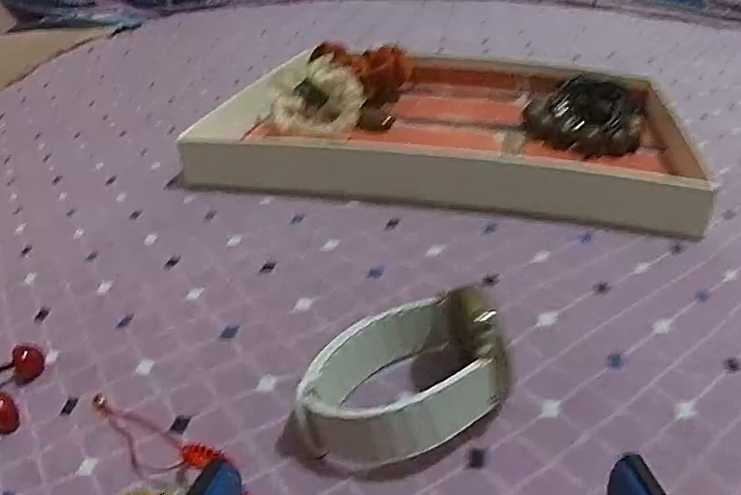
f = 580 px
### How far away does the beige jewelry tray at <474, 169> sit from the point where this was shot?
30.8 cm

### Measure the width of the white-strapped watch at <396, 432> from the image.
7.2 cm

